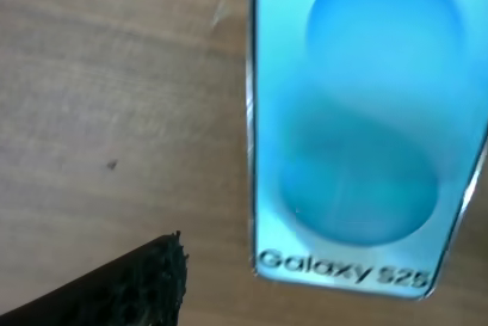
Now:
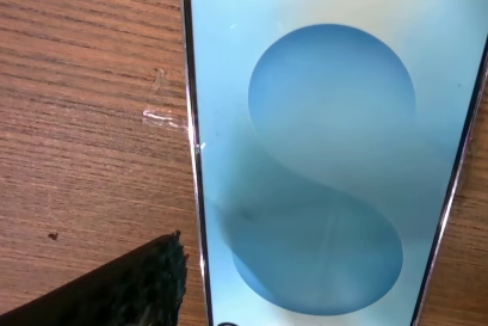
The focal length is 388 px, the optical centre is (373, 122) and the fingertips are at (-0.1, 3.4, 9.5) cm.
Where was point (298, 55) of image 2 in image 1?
out of view
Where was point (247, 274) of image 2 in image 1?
[291, 203]
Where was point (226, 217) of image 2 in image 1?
[276, 150]
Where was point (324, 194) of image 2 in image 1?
[369, 130]
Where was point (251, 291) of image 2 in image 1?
[293, 220]
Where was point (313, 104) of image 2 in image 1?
[367, 39]
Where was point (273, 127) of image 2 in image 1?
[328, 62]
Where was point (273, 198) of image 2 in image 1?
[322, 133]
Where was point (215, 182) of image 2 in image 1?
[269, 117]
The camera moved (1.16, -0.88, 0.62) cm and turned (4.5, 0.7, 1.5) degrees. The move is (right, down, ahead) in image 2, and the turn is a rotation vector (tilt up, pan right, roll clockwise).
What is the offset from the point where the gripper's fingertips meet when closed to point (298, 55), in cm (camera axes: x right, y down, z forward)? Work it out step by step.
In image 1: out of view, so can't triangulate
Estimated depth ≈ 9.0 cm
Right of the camera = (x - centre x) × depth / focal length = (298 - 373) × 9.0 / 388 = -1.7 cm
Down from the camera = (y - centre y) × depth / focal length = (55 - 122) × 9.0 / 388 = -1.6 cm
From the fingertips = (right, down, depth) - fingertips = (-1.7, -1.6, 9.0) - (-0.1, 3.4, 9.5) = (-1.6, -5.0, -0.5) cm
Between the fingers? no
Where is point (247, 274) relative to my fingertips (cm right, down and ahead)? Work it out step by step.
In image 1: (291, 203)
Lens distortion: small
Corrected for the turn = (291, 203) rotated by (-4.5, -0.7, -1.5) degrees = (287, 238)
Parallax in x = 287 - 247 = 40 px
Pixels from centre = 287 - 373 = -86 px
Depth = (focal length × move right - pixels from centre × move ahead) / parallax = (388 × 1.16 - (-86) × 0.62) / 40 = (450.08 - (-53.32)) / 40 = 503.4 / 40 = 12.6 cm
Right of the camera = (x - centre x) × depth / focal length = (247 - 373) × 12.6 / 388 = -4.1 cm
Down from the camera = (y - centre y) × depth / focal length = (274 - 122) × 12.6 / 388 = 4.9 cm
From the fingertips = (right, down, depth) - fingertips = (-4.1, 4.9, 12.6) - (-0.1, 3.4, 9.5) = (-4.0, 1.5, 3.1) cm
Between the fingers? no
